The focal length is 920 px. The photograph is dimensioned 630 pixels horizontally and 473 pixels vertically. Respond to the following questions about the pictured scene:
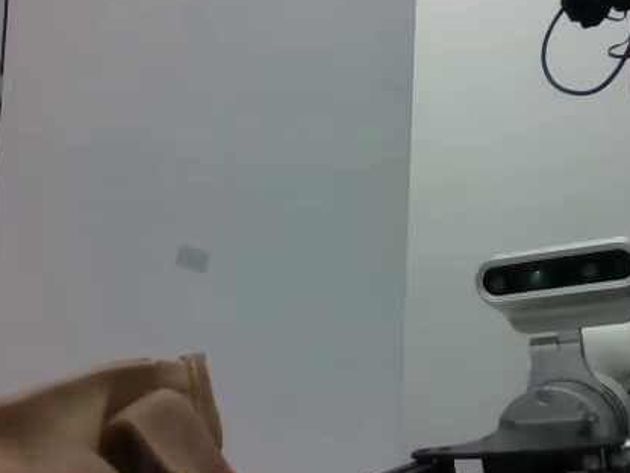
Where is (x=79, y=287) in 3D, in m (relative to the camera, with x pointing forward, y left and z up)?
(0.898, 0.227, -0.049)

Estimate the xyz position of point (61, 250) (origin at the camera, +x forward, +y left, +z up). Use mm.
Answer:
(901, 246, -14)

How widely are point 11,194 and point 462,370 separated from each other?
1449 mm

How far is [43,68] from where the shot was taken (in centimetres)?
91.1

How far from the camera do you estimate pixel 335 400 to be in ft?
2.861

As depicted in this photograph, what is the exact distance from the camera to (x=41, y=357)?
89.5 centimetres

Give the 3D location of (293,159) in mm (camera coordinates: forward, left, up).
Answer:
(888, 21, 74)

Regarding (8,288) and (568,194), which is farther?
(568,194)

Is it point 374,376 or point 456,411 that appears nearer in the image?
point 374,376

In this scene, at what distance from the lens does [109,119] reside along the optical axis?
90.4 centimetres

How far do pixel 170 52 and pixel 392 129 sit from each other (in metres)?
0.231

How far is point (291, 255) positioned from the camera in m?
0.884

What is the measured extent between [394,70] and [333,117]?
74 mm

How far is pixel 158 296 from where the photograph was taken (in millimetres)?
892

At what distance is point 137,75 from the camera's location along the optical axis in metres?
0.903

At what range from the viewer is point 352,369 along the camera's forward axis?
34.36 inches

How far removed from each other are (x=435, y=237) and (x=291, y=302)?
1.321 metres

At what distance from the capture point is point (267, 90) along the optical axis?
89.2 cm

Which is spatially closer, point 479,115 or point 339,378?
point 339,378

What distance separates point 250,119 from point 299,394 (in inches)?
10.56

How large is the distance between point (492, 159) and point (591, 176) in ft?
0.743
